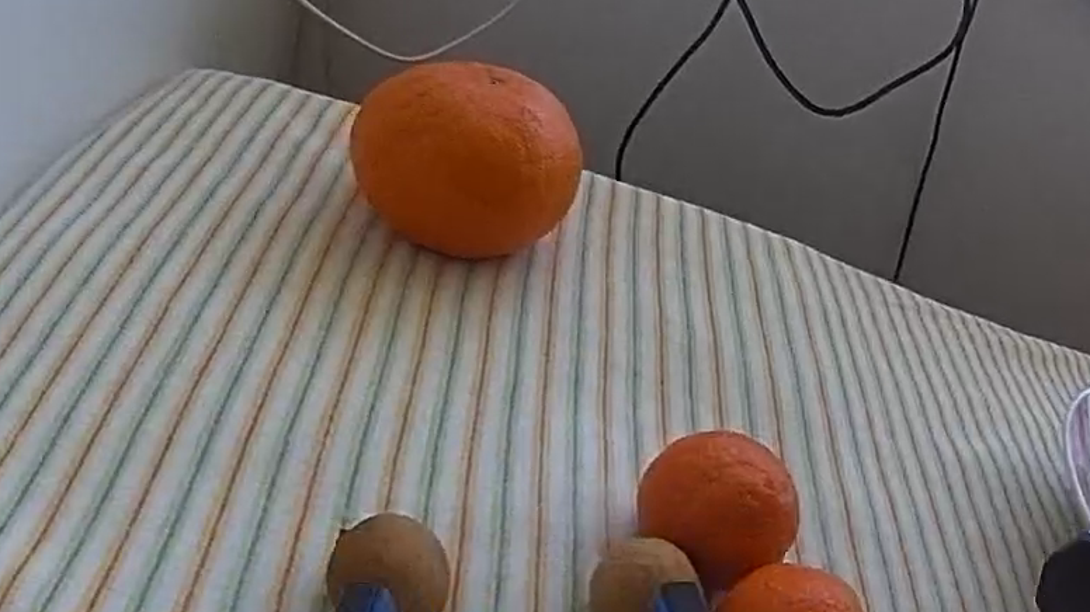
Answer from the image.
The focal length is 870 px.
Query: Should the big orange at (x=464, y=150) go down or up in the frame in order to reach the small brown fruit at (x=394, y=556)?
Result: down
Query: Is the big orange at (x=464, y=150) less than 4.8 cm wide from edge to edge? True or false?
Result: false
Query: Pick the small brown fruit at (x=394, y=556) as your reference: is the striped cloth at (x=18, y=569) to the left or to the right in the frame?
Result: left
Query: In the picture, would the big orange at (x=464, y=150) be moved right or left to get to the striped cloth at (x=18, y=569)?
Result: left
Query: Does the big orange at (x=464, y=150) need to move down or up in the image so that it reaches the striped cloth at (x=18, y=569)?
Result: down
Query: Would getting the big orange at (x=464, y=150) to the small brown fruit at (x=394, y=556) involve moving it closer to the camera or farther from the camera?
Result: closer
